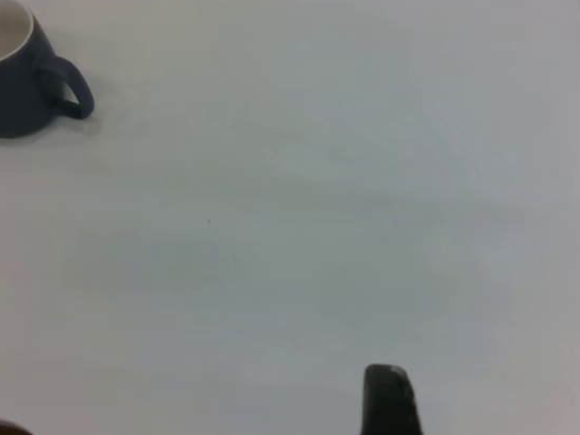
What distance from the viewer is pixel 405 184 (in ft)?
1.81

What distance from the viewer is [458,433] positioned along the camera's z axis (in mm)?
450

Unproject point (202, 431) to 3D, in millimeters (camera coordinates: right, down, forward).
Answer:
(-60, 147, 441)

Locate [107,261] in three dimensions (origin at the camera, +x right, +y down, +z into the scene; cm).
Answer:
(-14.2, 3.4, 50.1)

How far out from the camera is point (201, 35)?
2.053 feet

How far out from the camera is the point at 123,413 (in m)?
0.45

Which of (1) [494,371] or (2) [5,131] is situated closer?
(1) [494,371]

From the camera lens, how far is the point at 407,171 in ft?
1.83

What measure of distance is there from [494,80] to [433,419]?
32.9 cm

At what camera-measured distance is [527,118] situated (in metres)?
0.59

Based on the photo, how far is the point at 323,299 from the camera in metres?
0.49

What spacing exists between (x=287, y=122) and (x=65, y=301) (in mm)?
242

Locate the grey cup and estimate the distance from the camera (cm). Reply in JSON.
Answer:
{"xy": [1, 70], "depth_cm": 48.6}

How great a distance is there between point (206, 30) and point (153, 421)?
1.223ft

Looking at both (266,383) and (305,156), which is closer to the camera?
(266,383)

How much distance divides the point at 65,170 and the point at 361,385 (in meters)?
0.30

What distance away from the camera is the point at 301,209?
0.53 metres

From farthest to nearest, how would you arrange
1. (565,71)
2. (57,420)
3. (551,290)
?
(565,71) → (551,290) → (57,420)
